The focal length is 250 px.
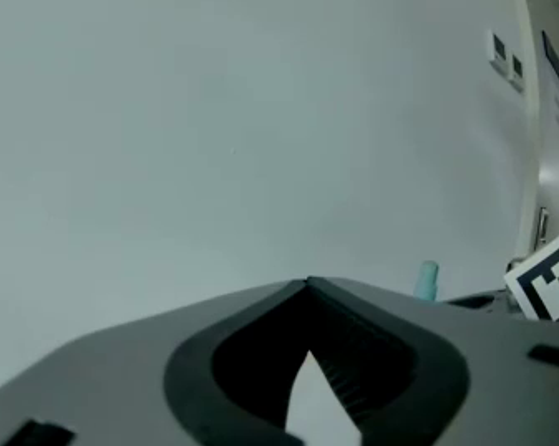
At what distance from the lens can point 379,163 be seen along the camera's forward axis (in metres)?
0.303

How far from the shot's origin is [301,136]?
0.258 metres

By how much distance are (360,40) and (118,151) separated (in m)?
0.311

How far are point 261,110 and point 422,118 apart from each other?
0.823ft

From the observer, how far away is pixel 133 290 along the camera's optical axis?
0.238m

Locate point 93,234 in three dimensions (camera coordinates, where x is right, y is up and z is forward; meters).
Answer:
(-0.172, -0.019, 0.213)

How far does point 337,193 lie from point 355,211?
0.037m

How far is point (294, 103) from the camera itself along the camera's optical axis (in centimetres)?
24.7

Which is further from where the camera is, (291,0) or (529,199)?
(529,199)

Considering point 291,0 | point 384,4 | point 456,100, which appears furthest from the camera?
point 456,100

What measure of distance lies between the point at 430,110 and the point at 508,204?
14.99 inches

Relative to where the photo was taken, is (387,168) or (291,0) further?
(387,168)

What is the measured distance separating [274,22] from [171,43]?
11.5 centimetres

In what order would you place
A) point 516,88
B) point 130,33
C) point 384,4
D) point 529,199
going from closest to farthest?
point 130,33 → point 384,4 → point 516,88 → point 529,199

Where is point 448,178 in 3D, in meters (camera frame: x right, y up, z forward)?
(0.283, 0.063, 0.361)

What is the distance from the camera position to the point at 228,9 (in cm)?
19.6

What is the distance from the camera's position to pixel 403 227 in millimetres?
341

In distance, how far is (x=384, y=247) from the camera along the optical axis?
334 mm

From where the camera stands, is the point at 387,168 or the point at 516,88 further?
the point at 516,88

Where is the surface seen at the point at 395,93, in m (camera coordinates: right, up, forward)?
(0.161, 0.174, 0.290)

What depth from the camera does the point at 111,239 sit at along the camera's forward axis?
220 millimetres

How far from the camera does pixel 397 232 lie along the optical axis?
0.338 m

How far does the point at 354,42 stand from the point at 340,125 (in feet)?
0.382
